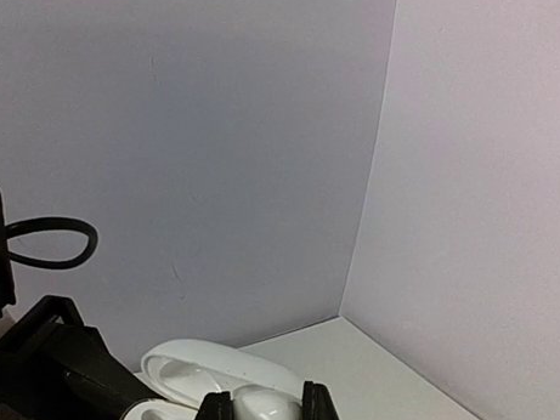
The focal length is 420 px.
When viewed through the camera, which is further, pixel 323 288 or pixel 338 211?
pixel 323 288

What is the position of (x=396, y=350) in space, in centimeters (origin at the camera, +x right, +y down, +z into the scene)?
(21.6, 25.7, 72.0)

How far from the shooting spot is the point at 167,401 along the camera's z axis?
0.372 feet

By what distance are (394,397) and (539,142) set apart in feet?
1.412

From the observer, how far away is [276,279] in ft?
2.291

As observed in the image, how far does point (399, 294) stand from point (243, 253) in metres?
0.287

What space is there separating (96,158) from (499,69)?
0.546 metres

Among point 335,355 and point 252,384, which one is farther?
point 335,355

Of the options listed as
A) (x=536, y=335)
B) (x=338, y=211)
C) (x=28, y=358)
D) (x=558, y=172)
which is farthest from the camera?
(x=338, y=211)

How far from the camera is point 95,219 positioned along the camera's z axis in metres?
0.478

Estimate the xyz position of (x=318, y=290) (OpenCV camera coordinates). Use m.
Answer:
(0.074, 0.152, 0.776)

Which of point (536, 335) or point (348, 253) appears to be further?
point (348, 253)

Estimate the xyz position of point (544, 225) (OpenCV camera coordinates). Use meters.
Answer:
(0.355, 0.022, 0.485)

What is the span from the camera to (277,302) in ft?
2.361

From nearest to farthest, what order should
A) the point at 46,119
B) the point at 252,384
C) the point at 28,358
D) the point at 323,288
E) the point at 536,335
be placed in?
1. the point at 252,384
2. the point at 28,358
3. the point at 46,119
4. the point at 536,335
5. the point at 323,288

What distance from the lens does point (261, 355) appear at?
25.97 inches

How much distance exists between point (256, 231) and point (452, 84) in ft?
1.233

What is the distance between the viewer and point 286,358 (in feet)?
2.173

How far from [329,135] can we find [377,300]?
0.318 meters

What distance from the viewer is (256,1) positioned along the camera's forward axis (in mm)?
502

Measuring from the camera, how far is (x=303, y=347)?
69.7 cm

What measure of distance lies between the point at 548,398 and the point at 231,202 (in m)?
0.553

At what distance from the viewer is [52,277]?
18.41 inches
